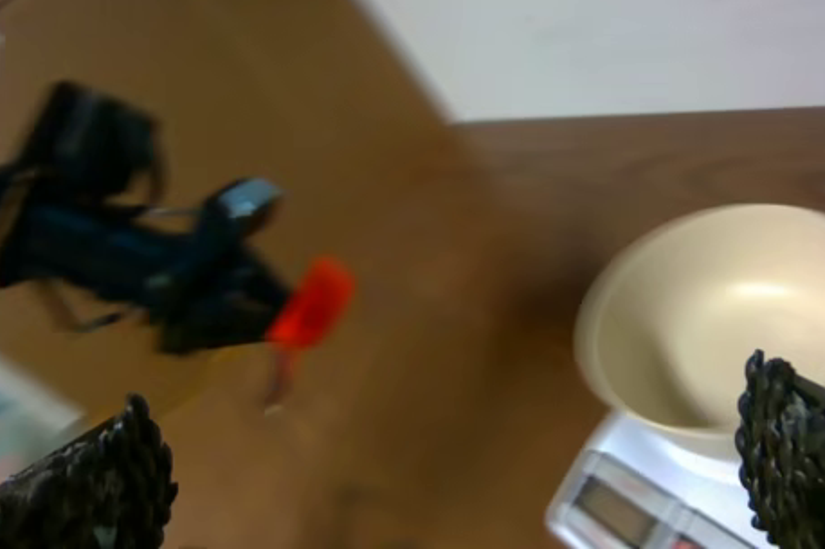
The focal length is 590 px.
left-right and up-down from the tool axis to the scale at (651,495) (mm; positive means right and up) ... 136, -237
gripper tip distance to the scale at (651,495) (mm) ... 333
